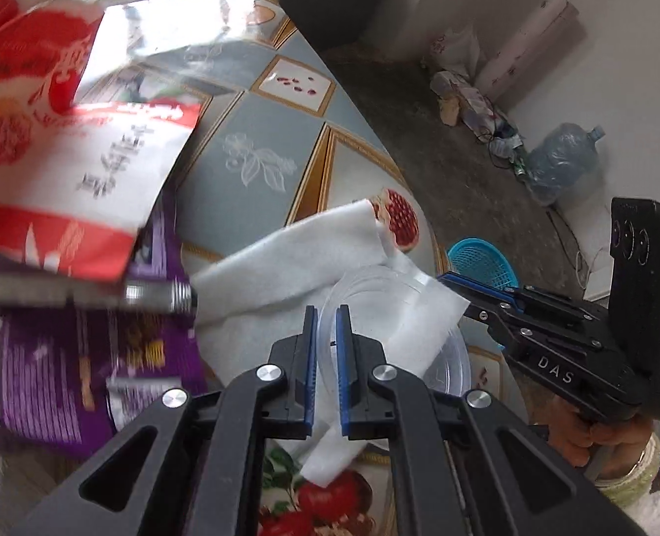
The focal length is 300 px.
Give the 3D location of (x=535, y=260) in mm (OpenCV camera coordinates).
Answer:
(851, -13, 1046)

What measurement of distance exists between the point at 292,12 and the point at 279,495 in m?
1.086

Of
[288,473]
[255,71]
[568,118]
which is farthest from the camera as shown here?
[568,118]

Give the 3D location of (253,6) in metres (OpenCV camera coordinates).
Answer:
(-0.097, -0.326, 0.265)

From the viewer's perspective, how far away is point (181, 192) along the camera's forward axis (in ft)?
0.577

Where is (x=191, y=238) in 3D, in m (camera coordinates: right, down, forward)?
(-0.084, -0.017, 0.170)

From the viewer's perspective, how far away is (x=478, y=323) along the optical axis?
225mm

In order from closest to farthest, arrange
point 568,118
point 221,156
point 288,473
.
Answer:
1. point 288,473
2. point 221,156
3. point 568,118

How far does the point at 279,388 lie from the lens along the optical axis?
0.253 feet

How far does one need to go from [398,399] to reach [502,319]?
0.109 meters

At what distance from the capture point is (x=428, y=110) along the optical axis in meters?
1.101

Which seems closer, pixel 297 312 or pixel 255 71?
pixel 297 312

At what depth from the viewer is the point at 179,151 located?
0.507 feet

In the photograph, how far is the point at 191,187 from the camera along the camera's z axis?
17.9 centimetres

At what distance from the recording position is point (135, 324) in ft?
0.335

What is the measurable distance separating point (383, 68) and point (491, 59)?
22.78 inches

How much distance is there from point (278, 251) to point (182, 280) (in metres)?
0.074

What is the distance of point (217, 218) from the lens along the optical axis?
180 mm

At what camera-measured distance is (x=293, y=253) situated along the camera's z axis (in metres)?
0.185

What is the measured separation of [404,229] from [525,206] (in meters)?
1.255

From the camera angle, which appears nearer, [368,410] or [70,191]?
[368,410]

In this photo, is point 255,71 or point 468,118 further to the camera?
point 468,118

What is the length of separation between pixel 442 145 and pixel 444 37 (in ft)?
2.018
